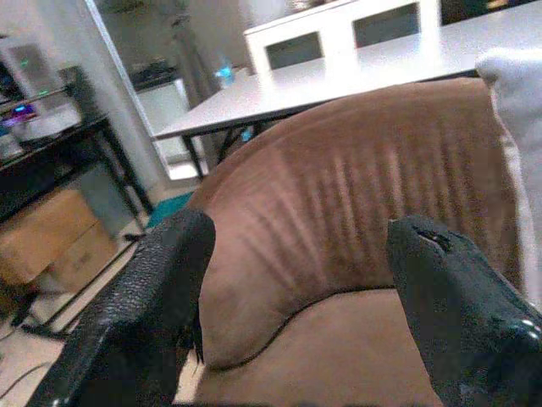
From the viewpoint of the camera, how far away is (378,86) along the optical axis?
2.552ft

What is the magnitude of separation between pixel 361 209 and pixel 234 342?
1.131ft

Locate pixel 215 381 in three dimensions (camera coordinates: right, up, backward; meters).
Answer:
(-0.111, -0.332, -0.645)

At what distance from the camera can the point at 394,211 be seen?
25.80 inches

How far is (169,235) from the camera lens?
0.266 feet

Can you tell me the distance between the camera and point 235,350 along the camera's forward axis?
64.0 cm

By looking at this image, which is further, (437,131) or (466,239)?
(437,131)

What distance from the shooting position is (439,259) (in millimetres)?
74

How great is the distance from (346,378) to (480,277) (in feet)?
1.84

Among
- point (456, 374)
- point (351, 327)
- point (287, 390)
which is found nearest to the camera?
point (456, 374)

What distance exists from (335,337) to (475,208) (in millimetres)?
339

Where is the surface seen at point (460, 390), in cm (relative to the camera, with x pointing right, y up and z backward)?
(3.6, -3.6, -6.7)

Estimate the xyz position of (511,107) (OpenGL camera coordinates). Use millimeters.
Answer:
(186, 76, -270)

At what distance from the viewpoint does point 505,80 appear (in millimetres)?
267

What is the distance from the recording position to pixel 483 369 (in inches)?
2.43

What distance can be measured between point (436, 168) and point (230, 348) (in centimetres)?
49.6

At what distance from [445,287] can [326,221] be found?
625 millimetres

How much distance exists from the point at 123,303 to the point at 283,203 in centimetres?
62.9

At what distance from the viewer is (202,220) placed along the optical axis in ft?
0.31

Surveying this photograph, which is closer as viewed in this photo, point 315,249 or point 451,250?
point 451,250

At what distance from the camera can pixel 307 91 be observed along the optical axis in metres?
0.92

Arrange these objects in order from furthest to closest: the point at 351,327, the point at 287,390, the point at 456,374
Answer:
1. the point at 351,327
2. the point at 287,390
3. the point at 456,374

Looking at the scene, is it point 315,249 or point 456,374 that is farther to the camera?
point 315,249
